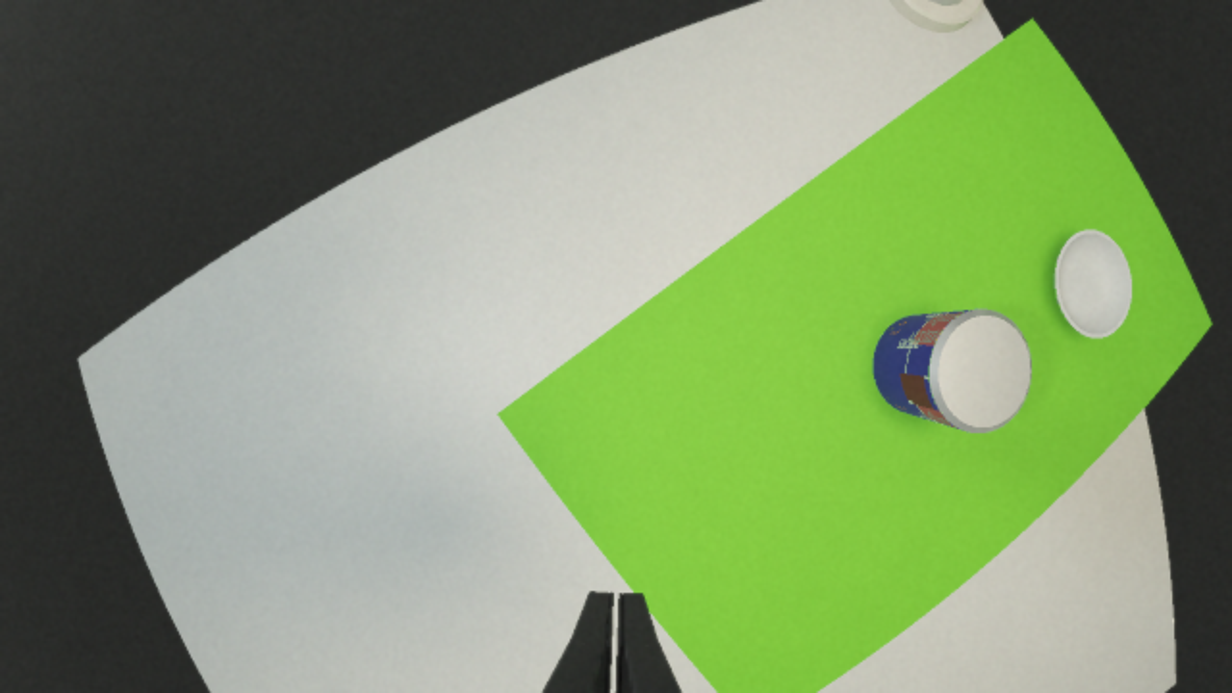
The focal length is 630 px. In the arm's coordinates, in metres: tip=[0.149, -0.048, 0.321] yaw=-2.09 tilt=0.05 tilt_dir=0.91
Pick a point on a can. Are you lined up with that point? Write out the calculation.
Can: at (955, 368)
Where the gripper would land: (644, 420)
Offset right in the image: about 0.181 m
Offset up in the image: about 0.048 m
Image right, in the arm's axes = (cos(yaw), sin(yaw)) = (cos(-2.09), sin(-2.09)) = (-0.496, -0.868)
Image up, in the arm's axes = (-sin(yaw), cos(yaw)) = (0.868, -0.496)
Move = offset right * image right + offset up * image up = 0.181 * (-0.496, -0.868) + 0.048 * (0.868, -0.496) = (-0.048, -0.181) m
New position = tip + move = (0.149, -0.048) + (-0.048, -0.181) = (0.101, -0.229) m
Length of the move = sqrt((-0.048)^2 + (-0.181)^2) = 0.187 m
Lined up (within 0.02 m)? 0.187 >= 0.02, so no
